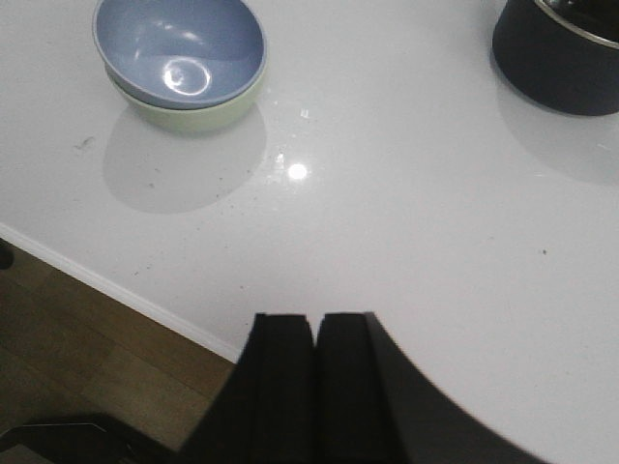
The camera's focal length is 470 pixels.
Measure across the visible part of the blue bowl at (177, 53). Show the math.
Actual span ≈ 12.9 cm
Edge pixels: (101, 54), (265, 54)
Span in pixels = 265 − 101 = 164 px
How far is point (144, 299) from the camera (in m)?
0.36
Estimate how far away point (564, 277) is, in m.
0.39
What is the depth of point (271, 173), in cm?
41.8
